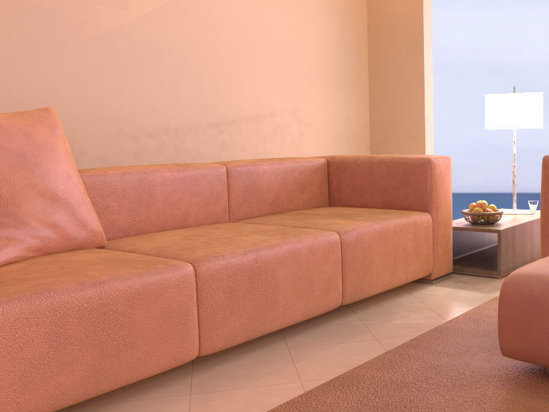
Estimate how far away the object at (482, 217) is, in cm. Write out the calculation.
Opposite edges: (462, 213), (502, 214)
True size ≈ 23.1 cm
Size in the image = √((502 − 462)² + (214 − 213)²) = 40 px
Focal length ≈ 630 px
Depth = focal length × true size / size in the image = 630 × 23.1 / 40 = 363.8 cm
